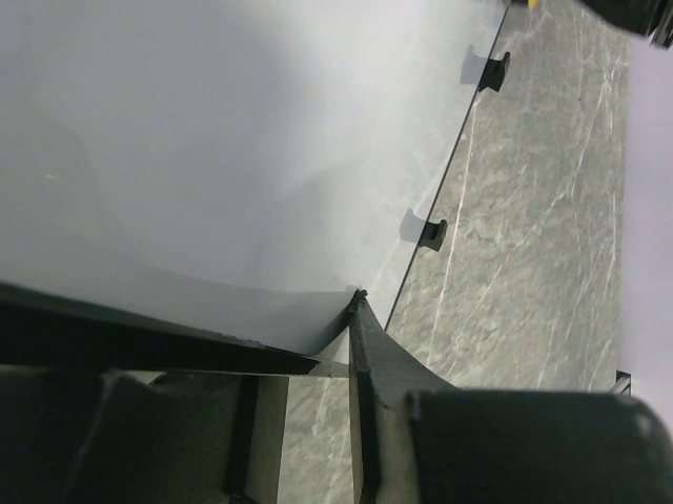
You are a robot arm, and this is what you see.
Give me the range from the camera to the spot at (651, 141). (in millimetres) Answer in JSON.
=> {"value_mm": 600}
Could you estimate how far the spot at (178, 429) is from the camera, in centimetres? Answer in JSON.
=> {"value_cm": 4.9}
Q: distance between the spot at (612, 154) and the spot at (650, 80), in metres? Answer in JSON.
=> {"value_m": 0.138}
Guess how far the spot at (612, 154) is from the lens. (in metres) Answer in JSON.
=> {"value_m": 0.559}
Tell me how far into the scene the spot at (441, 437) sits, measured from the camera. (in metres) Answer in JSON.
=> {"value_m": 0.035}
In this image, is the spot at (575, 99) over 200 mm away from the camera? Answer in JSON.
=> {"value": true}
